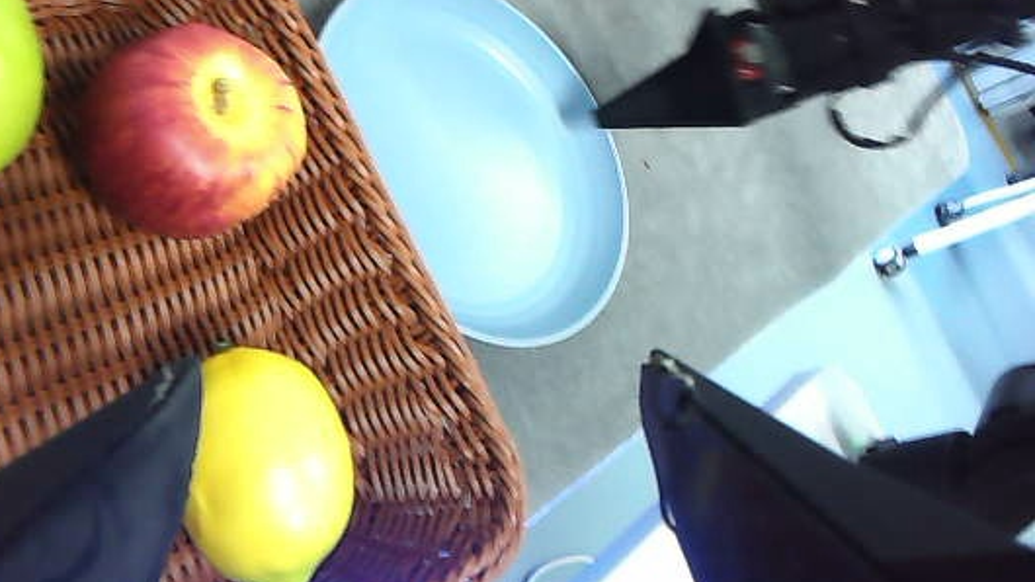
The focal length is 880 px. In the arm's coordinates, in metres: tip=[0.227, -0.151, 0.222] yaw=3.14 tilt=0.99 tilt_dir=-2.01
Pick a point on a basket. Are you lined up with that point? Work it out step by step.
Basket: pixel (12, 309)
Going straight down, the gripper lands at: (69, 553)
Gap right in the picture ≈ -0.035 m
Gap up in the picture ≈ 0.073 m
Picture right, in the arm's axes = (cos(yaw), sin(yaw)) = (cos(3.14), sin(3.14)) = (-1.000, 0.002)
Picture up, in the arm's axes = (-sin(yaw), cos(yaw)) = (-0.002, -1.000)
Move = gap right * picture right + gap up * picture up = -0.035 * (-1.000, 0.002) + 0.073 * (-0.002, -1.000) = (0.035, -0.073) m
Target = tip + move = (0.227, -0.151) + (0.035, -0.073) = (0.262, -0.224) m
Distance to move = sqrt(0.035^2 + (-0.073)^2) = 0.081 m
Lined up (within 0.02 m)? 0.081 >= 0.02, so no
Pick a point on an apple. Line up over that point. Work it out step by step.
Apple: pixel (190, 116)
Going straight down, the gripper lands at: (69, 553)
Gap right in the picture ≈ -0.005 m, ignoring height (the point only appears right of the landing spot because of the viewpoint)
Gap up in the picture ≈ 0.123 m
Picture right, in the arm's axes = (cos(yaw), sin(yaw)) = (cos(3.14), sin(3.14)) = (-1.000, 0.002)
Picture up, in the arm's axes = (-sin(yaw), cos(yaw)) = (-0.002, -1.000)
Move = gap right * picture right + gap up * picture up = -0.005 * (-1.000, 0.002) + 0.123 * (-0.002, -1.000) = (0.005, -0.123) m
Target = tip + move = (0.227, -0.151) + (0.005, -0.123) = (0.232, -0.274) m
Distance to move = sqrt(0.005^2 + (-0.123)^2) = 0.123 m
Lined up to begin with (within 0.02 m)? 0.123 >= 0.02, so no
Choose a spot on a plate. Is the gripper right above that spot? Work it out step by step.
Plate: pixel (473, 110)
Going straight down, the gripper lands at: (69, 553)
Gap right in the picture ≈ 0.170 m
Gap up in the picture ≈ 0.237 m
Picture right, in the arm's axes = (cos(yaw), sin(yaw)) = (cos(3.14), sin(3.14)) = (-1.000, 0.002)
Picture up, in the arm's axes = (-sin(yaw), cos(yaw)) = (-0.002, -1.000)
Move = gap right * picture right + gap up * picture up = 0.170 * (-1.000, 0.002) + 0.237 * (-0.002, -1.000) = (-0.170, -0.237) m
Target = tip + move = (0.227, -0.151) + (-0.170, -0.237) = (0.057, -0.388) m
Distance to move = sqrt((-0.170)^2 + (-0.237)^2) = 0.292 m
Lined up (within 0.02 m)? 0.292 >= 0.02, so no
